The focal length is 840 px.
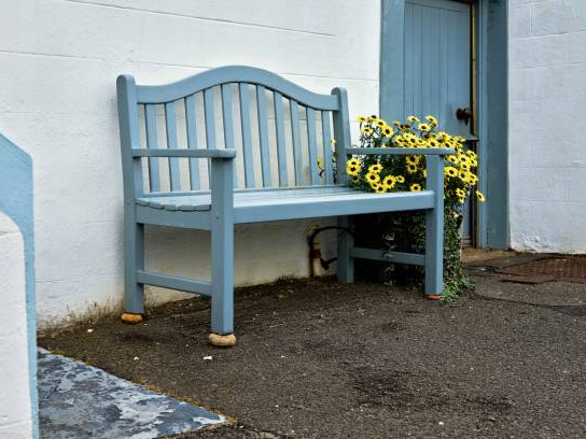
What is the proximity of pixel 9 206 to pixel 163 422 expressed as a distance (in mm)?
947

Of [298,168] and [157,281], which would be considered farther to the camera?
[298,168]

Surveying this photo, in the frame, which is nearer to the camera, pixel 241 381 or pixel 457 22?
pixel 241 381

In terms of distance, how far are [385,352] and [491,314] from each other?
3.12 ft

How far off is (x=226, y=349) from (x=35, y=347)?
153 centimetres

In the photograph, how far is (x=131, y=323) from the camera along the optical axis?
3951mm

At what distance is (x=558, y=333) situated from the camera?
3.85 metres

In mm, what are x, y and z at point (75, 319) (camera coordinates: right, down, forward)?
(-1004, 461, 3903)

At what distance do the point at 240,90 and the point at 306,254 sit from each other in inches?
45.1

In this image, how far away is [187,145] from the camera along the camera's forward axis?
13.8 feet

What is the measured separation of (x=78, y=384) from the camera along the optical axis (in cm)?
297

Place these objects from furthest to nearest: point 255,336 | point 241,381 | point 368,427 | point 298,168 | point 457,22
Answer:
point 457,22 > point 298,168 > point 255,336 > point 241,381 > point 368,427

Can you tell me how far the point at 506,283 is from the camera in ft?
16.7

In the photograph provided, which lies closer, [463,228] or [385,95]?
[385,95]

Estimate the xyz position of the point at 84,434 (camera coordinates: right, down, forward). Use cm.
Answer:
(-61, 63, 248)

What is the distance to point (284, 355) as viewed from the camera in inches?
134

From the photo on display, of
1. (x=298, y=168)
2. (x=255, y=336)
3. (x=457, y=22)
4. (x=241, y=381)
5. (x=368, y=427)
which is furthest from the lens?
(x=457, y=22)

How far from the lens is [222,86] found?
435 centimetres

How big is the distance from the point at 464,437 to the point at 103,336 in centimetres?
183

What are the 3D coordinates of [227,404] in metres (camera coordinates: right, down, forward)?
(-0.22, 0.61, 2.80)

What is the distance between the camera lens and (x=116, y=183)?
4.02m

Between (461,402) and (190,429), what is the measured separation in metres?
0.92

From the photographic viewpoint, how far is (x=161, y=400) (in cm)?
279
